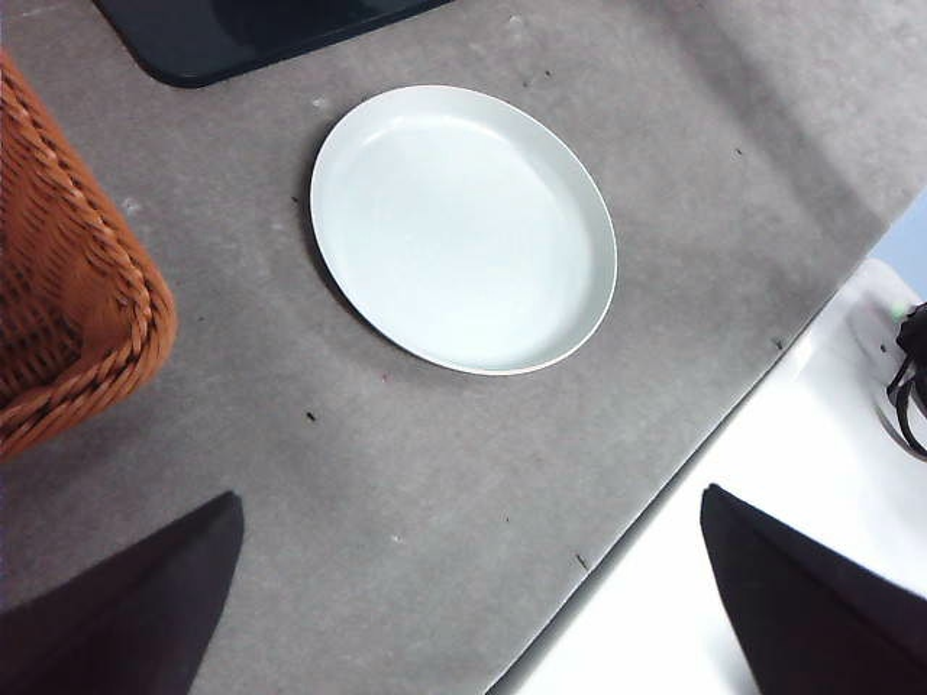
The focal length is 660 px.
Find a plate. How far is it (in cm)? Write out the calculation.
Position in the image: (465, 232)
Edge pixels: (331, 131), (596, 329)
Size in pixels = √((596 − 331)² + (329 − 131)²) = 331 px
Real size ≈ 18.8 cm
Depth = focal length × real size ÷ size in pixels = 660 × 18.8 ÷ 331 = 37.5 cm
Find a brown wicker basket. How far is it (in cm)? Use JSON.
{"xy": [89, 319], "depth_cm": 27.6}
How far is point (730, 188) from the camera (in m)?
0.500
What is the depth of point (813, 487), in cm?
42.4
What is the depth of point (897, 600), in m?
0.081
